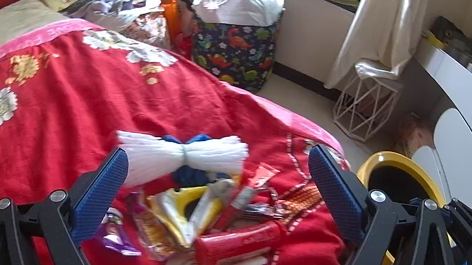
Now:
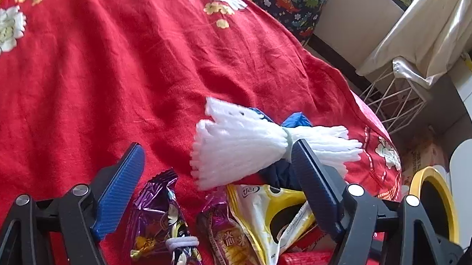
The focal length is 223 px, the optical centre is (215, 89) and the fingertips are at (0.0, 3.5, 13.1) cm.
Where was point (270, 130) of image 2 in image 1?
[165, 145]
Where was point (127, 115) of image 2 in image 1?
[84, 150]
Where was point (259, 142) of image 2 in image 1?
[155, 153]
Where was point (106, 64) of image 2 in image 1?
[70, 123]
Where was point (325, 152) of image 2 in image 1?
[213, 155]
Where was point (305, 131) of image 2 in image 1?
[199, 144]
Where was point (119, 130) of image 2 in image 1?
[79, 158]
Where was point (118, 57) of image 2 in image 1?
[78, 117]
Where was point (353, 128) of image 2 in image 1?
[274, 138]
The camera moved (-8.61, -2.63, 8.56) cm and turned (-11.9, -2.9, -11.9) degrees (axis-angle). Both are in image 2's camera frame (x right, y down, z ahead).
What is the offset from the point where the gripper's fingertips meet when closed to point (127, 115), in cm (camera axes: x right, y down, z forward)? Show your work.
Match in image 1: (84, 150)
Lens distortion: too large to triangulate
Depth: about 14.6 cm
Right of the camera: about -6.1 cm
Down from the camera: about 1.8 cm
Offset = (right, down, depth) - fingertips = (-6.1, 1.8, 14.6) - (0.0, 3.5, 13.1) = (-6.1, -1.7, 1.5) cm
If I closed now, would that point be between the fingertips? no
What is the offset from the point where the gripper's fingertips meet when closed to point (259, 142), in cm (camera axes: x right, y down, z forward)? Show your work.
Match in image 1: (155, 153)
Lens distortion: too large to triangulate
Depth: about 13.6 cm
Right of the camera = (x - centre x) * depth / focal length = (259 - 215) * 13.6 / 223 = 2.7 cm
Down from the camera = (y - centre y) * depth / focal length = (142 - 89) * 13.6 / 223 = 3.2 cm
Offset = (right, down, depth) - fingertips = (2.7, 3.2, 13.6) - (0.0, 3.5, 13.1) = (2.7, -0.3, 0.5) cm
If I closed now, would that point be between the fingertips? maybe
